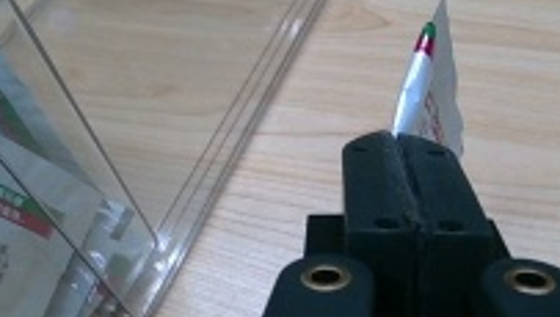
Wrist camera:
From the viewpoint of this photo, pixel <362, 257> is 81 mm away.
Measured from the camera, pixel <56, 172> is 143 mm away.
The camera depth at pixel <56, 67> is 138 mm.
The estimated depth of pixel <379, 241> from the camera is 81 mm.
Looking through the camera, pixel <59, 28> is about 137 mm away.
Relative to the camera, pixel <73, 15> sits at a depth of 140 mm.
